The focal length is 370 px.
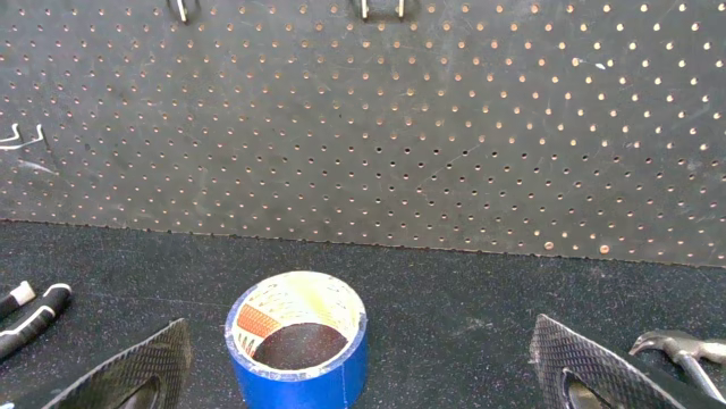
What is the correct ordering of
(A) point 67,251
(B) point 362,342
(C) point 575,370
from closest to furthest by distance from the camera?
(C) point 575,370 → (B) point 362,342 → (A) point 67,251

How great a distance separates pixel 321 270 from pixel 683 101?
12.92 inches

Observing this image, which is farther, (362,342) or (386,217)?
(386,217)

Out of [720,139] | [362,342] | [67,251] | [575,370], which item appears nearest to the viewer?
[575,370]

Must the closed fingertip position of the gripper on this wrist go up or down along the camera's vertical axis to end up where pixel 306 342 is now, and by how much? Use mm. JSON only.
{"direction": "down", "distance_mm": 72}

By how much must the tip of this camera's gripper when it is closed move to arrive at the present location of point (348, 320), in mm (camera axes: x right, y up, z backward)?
(-9, -52, -172)

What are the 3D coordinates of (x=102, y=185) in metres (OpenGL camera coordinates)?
(-0.278, 0.024, -0.397)

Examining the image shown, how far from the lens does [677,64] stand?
27.7 centimetres

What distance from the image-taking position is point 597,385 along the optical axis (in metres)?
0.072

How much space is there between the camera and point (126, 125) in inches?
14.24

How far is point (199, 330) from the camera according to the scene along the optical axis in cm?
29.3

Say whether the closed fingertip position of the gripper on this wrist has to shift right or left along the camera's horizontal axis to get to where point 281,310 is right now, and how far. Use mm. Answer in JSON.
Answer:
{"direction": "left", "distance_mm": 61}

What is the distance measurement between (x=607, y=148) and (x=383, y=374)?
0.846 ft

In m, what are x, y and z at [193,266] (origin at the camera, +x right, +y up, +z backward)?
(-0.163, -0.057, -0.361)

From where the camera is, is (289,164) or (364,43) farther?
(289,164)

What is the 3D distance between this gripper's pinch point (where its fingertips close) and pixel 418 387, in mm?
177

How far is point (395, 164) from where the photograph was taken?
341 mm

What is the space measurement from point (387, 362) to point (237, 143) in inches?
9.32

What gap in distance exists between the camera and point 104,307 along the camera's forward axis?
0.315 m

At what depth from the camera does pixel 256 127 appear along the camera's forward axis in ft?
1.128

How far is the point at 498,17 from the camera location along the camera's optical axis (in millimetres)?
278

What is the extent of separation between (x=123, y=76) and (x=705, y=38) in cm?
47.4

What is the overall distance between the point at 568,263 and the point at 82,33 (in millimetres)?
493

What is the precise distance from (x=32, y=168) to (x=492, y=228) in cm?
48.8

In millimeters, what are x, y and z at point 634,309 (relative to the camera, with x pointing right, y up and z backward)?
(223, -83, -301)

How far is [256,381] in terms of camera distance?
0.213 meters

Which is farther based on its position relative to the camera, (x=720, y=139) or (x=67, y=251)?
(x=67, y=251)
